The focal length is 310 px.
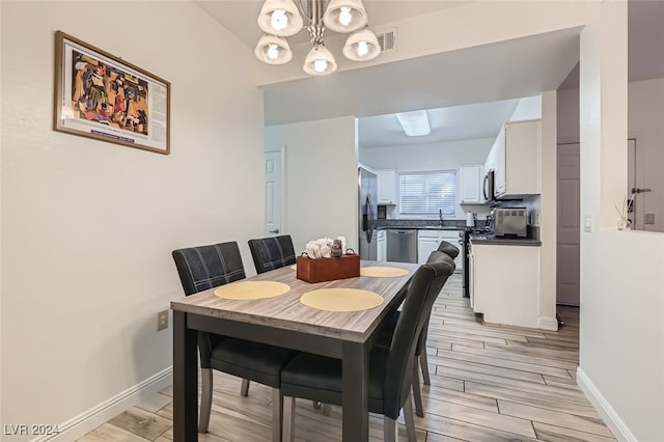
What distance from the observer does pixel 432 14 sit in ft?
7.30

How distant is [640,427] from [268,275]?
6.16ft

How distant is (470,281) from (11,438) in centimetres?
368

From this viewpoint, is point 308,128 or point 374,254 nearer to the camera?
point 308,128

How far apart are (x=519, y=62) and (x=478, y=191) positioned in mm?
3570

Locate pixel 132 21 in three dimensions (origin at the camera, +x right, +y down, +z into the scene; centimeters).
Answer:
(-115, -115, 176)

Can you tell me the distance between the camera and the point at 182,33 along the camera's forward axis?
6.86 feet

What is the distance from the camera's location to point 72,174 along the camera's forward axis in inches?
58.3

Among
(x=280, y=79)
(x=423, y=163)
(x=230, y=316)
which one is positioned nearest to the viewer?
(x=230, y=316)

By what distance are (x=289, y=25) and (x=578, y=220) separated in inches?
154

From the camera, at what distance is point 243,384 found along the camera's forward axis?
6.23 ft

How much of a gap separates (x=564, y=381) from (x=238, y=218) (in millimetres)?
2654

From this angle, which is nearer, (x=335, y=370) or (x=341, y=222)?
(x=335, y=370)

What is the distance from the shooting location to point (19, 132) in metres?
1.30

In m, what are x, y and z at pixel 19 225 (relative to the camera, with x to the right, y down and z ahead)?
(-1.33, 0.02, 1.30)

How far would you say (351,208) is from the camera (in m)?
3.68

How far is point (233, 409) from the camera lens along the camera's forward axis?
174cm

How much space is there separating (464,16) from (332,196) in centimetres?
218

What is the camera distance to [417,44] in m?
2.25

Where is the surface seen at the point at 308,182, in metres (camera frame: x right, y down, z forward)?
(-0.30, -0.50, 3.89)

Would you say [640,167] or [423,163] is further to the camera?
[423,163]

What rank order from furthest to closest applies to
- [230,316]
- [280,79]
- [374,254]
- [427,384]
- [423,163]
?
[423,163]
[374,254]
[280,79]
[427,384]
[230,316]

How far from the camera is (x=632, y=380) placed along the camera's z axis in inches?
54.3
